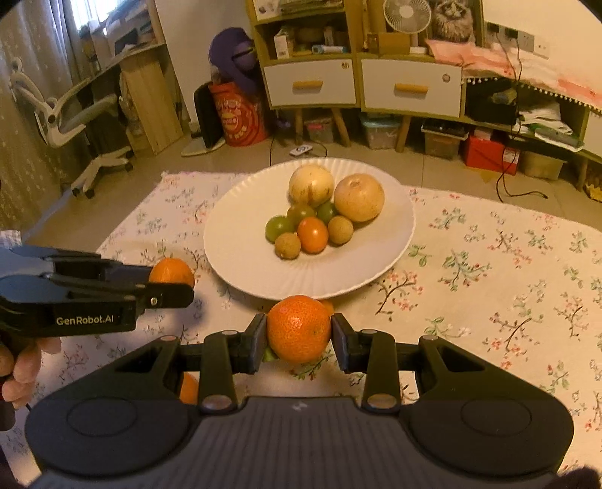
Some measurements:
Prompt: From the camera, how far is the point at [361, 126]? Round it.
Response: 111 cm

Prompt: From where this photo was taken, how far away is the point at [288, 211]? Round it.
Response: 30 cm

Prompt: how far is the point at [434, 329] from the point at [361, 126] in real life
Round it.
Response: 111 cm

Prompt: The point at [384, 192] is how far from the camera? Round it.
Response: 29 cm

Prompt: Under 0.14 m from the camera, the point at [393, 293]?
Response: No

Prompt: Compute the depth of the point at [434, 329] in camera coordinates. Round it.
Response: 20 cm

